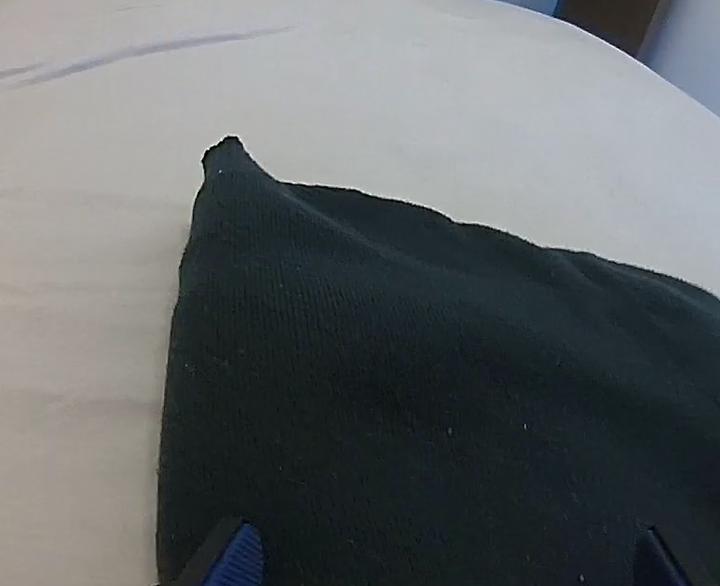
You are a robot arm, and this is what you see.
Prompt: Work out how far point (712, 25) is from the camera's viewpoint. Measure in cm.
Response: 182.7 centimetres from the camera.

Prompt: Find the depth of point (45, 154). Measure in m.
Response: Around 0.262 metres.

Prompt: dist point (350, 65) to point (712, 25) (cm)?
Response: That's roughly 212.9 centimetres.

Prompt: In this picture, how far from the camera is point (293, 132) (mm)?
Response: About 313 millimetres from the camera.

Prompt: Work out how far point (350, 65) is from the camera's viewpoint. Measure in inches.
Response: Somewhere near 17.6 inches.

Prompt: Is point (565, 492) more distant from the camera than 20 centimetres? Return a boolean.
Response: false

